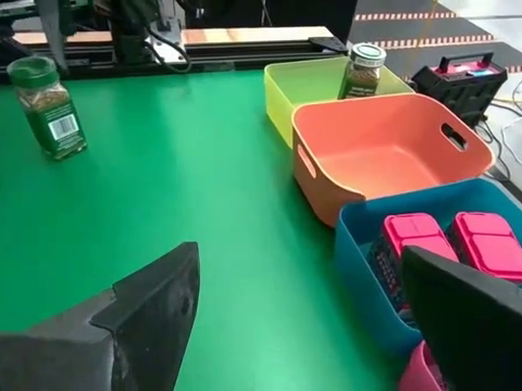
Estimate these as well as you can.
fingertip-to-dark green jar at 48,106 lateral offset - left 25 centimetres
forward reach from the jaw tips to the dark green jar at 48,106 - 29 centimetres
